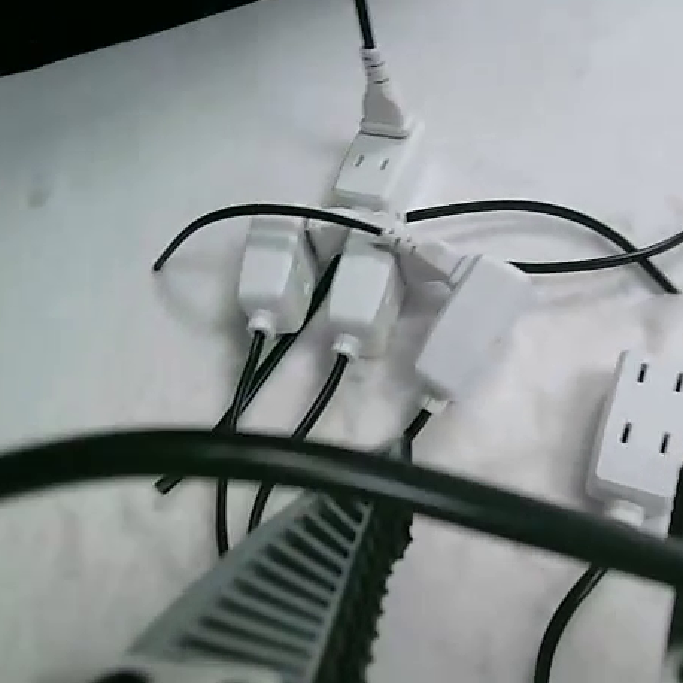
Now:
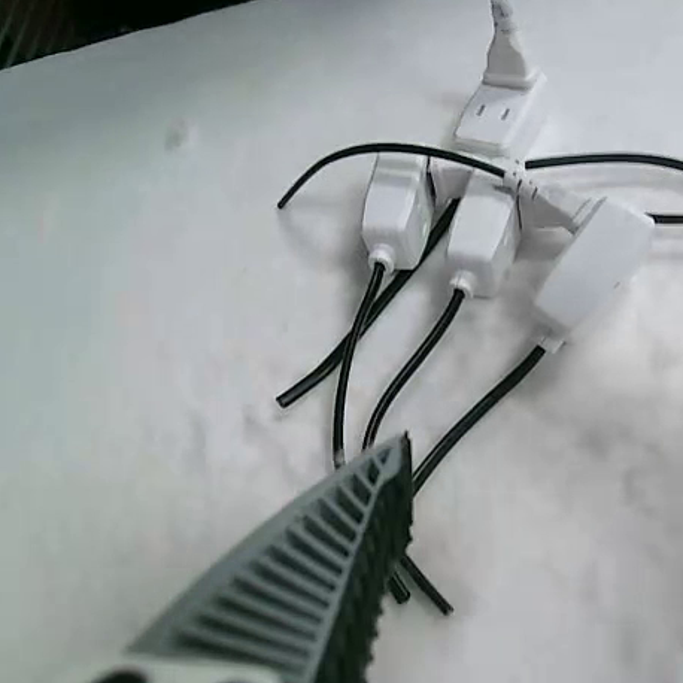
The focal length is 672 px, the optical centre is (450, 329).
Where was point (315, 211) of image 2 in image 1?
[193, 270]
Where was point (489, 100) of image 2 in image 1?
[368, 150]
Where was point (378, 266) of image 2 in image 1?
[257, 334]
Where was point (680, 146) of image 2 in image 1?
[555, 191]
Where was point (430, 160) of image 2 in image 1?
[307, 220]
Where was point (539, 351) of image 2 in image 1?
[425, 413]
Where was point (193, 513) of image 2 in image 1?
[70, 615]
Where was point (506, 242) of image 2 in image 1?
[388, 300]
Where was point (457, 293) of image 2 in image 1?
[340, 357]
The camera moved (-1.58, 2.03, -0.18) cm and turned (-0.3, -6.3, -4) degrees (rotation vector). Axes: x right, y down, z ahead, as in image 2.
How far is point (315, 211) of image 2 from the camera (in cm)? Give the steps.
In image 1: (193, 270)
Lens distortion: small
With the camera's turn undone = (193, 270) rotated by (0.3, 6.3, 4) degrees = (279, 254)
Shift in y = 254 - 211 = 43 px
Pixels from centre = 254 - 329 = -75 px
Depth = (focal length * move down - pixels from centre * move ahead) / shift = (672 * 2.03 - (-75) * (-0.18)) / 43 = (1364.16 - 13.5) / 43 = 1350.66 / 43 = 31.4 cm
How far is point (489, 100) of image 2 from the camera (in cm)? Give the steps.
In image 1: (368, 150)
Lens distortion: small
With the camera's turn undone = (368, 150) rotated by (0.3, 6.3, 4) degrees = (455, 145)
Shift in y = 145 - 100 = 45 px
Pixels from centre = 145 - 329 = -184 px
Depth = (focal length * move down - pixels from centre * move ahead) / shift = (672 * 2.03 - (-184) * (-0.18)) / 45 = (1364.16 - 33.12) / 45 = 1331.04 / 45 = 29.6 cm
